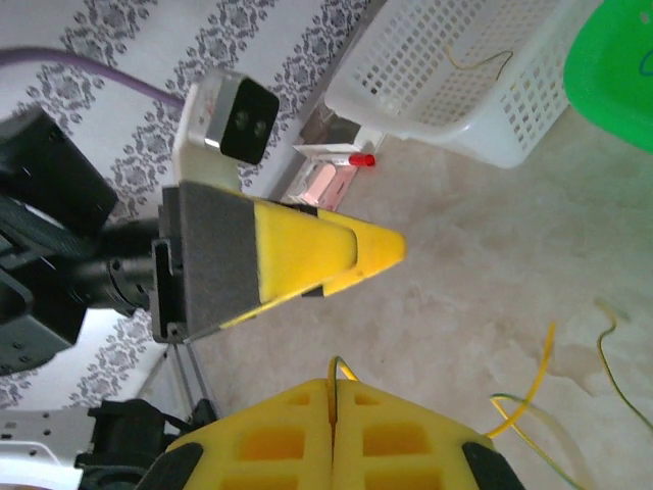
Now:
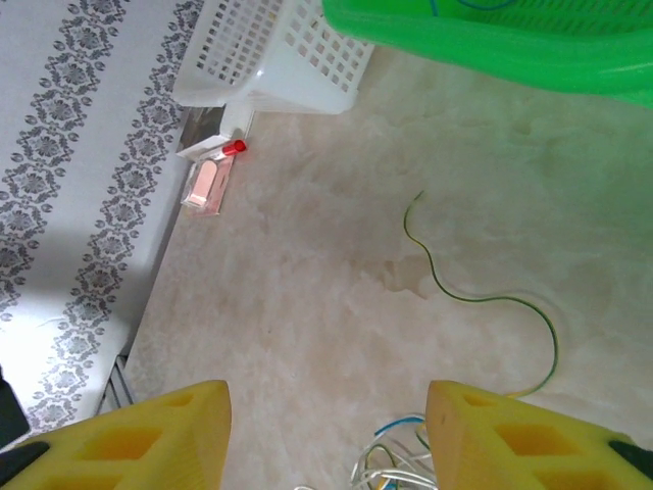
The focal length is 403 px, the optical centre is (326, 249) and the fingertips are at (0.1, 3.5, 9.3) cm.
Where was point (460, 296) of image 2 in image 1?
[638, 410]
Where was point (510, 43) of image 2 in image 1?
out of view
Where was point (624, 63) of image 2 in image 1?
out of view
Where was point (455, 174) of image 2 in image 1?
[650, 279]
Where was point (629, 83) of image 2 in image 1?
out of view
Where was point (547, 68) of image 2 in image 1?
out of view
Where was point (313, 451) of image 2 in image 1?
out of view
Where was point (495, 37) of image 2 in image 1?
out of view
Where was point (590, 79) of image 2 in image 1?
out of view
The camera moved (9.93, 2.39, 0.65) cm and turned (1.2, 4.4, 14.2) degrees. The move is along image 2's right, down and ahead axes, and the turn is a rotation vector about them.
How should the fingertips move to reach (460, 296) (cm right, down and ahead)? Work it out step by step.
In image 1: (638, 410)
Lens distortion: small
Corrected for the turn = (638, 410) rotated by (-1.2, -4.4, -14.2) degrees = (622, 336)
Shift in x = 622 - 460 = 162 px
Pixels from centre = 622 - 326 = 296 px
Depth = (focal length * move right - pixels from centre * move ahead) / shift = (403 * 9.93 - 296 * 0.65) / 162 = (4001.79 - 192.4) / 162 = 3809.39 / 162 = 23.5 cm
Right of the camera = (x - centre x) * depth / focal length = (460 - 326) * 23.5 / 403 = 7.8 cm
Down from the camera = (y - centre y) * depth / focal length = (296 - 249) * 23.5 / 403 = 2.7 cm
From the fingertips = (right, down, depth) - fingertips = (7.8, 2.7, 23.5) - (0.1, 3.5, 9.3) = (7.7, -0.8, 14.2) cm
Would the fingertips close on that exact spot? no
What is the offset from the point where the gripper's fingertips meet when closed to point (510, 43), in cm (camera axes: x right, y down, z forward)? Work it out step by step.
In image 1: out of view, so can't triangulate
Estimated depth ~ 12.9 cm
Right of the camera ~ 6.0 cm
Down from the camera ~ -6.7 cm
From the fingertips = (right, down, depth) - fingertips = (6.0, -6.7, 12.9) - (0.1, 3.5, 9.3) = (5.9, -10.2, 3.6) cm
Would the fingertips close on that exact spot? no
